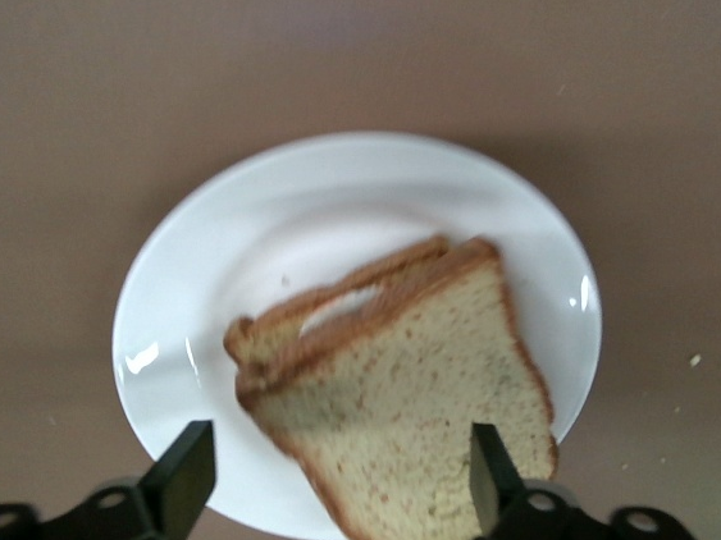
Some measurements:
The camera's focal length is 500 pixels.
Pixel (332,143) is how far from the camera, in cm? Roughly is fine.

19

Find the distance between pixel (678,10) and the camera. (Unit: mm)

204

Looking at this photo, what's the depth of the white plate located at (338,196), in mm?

212

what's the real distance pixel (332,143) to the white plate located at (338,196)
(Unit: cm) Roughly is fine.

3

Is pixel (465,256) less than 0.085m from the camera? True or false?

False

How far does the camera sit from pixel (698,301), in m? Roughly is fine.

0.27

